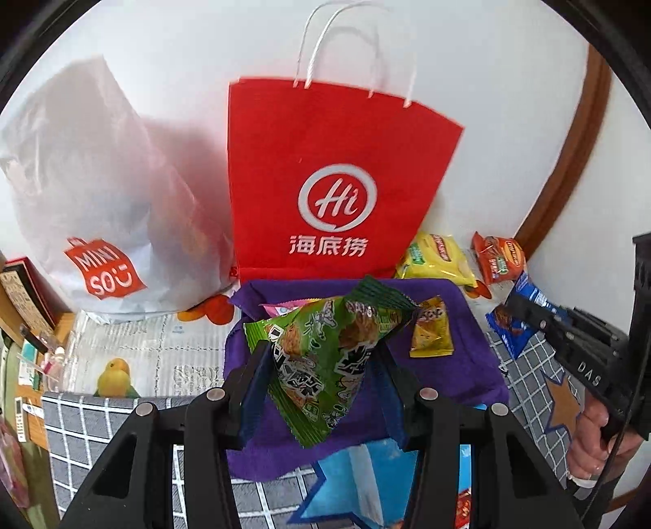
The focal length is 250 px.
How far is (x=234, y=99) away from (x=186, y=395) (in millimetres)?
296

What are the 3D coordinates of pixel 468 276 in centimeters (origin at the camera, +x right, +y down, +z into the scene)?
(27.5, -1.2, 41.3)

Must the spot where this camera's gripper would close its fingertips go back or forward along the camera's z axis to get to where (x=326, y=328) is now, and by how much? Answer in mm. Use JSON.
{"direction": "back", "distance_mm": 40}

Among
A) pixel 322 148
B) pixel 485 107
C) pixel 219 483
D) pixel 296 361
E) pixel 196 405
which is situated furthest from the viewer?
pixel 485 107

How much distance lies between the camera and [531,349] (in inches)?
13.50

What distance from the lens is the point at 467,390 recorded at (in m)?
0.275

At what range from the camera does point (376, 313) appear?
97mm

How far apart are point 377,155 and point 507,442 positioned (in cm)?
24.1

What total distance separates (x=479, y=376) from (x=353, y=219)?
0.898 ft

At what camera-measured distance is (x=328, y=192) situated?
9.64 inches

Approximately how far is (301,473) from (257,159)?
305 millimetres

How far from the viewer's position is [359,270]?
0.337 m

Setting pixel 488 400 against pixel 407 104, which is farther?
pixel 488 400

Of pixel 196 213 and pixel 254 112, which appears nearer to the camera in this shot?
pixel 254 112

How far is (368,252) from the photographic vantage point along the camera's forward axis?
1.038 ft

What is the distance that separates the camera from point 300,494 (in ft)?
0.595

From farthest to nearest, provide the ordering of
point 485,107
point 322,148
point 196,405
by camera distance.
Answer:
point 485,107
point 322,148
point 196,405

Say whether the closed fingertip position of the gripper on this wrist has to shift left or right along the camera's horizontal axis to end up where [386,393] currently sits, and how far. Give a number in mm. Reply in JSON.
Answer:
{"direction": "right", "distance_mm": 24}

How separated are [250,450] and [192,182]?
0.322 meters

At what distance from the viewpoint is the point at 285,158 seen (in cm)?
20.8

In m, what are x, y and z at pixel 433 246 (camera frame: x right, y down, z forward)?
(0.201, -0.066, 0.415)

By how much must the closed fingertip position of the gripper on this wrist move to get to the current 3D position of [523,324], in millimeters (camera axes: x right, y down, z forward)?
(162, -2, 19)

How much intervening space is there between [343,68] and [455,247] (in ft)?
1.230

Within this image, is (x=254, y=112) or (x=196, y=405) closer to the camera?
(x=196, y=405)

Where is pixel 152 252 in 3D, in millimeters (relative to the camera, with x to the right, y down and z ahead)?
(-164, -30, 202)

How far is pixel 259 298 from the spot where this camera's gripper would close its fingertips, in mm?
195

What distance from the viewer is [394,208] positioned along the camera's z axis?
0.883 ft
